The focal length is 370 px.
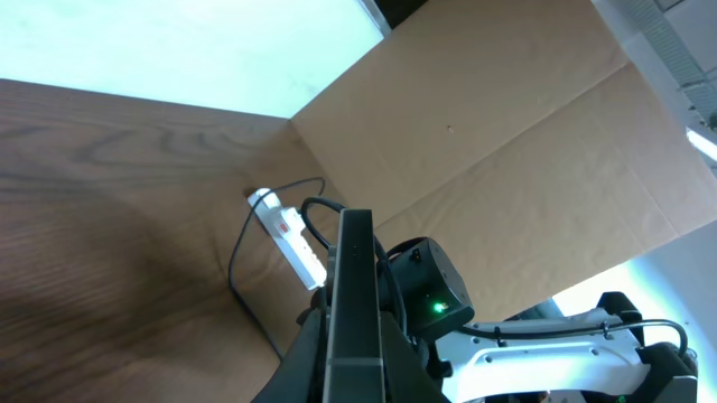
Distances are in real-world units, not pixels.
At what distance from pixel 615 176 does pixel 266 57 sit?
83.0 centimetres

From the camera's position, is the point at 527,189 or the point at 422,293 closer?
the point at 422,293

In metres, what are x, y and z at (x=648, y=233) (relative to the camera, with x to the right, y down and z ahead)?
(0.676, 0.074, 0.851)

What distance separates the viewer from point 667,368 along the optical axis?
0.291 m

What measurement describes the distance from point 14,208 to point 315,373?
418mm

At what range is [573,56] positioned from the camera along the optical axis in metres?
0.835

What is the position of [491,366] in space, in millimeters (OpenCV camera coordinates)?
(109, 139, 306)

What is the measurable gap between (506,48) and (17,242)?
0.952 metres

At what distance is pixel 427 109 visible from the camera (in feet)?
3.145

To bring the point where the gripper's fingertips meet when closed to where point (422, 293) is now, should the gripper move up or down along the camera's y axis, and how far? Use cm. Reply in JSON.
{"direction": "down", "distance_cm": 3.3}

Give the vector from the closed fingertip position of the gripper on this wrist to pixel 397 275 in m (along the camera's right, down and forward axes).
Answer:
(0.028, 0.022, 0.178)

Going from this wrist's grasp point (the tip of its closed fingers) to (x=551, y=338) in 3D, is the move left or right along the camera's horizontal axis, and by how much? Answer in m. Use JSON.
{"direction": "right", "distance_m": 0.172}

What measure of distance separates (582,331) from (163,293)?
0.438 m

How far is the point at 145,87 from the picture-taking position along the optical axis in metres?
0.565

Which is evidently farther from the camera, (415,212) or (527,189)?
(415,212)

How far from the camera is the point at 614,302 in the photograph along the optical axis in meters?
0.352

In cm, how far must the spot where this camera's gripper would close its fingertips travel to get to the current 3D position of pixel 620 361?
32.0

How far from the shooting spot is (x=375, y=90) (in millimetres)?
999

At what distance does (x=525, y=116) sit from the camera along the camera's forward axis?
34.96 inches

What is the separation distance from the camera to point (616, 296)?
35.8 cm

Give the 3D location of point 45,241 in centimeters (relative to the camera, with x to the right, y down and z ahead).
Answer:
(-30.2, 3.8, 34.4)

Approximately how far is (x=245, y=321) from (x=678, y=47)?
3.717 metres

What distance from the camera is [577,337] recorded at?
32.4cm

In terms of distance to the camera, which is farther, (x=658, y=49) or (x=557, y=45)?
(x=658, y=49)

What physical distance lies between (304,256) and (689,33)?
3.531 m

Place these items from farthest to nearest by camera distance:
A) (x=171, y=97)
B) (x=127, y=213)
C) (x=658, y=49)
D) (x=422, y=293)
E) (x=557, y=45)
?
1. (x=658, y=49)
2. (x=557, y=45)
3. (x=171, y=97)
4. (x=127, y=213)
5. (x=422, y=293)

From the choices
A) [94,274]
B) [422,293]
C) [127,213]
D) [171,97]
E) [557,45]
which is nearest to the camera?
[422,293]
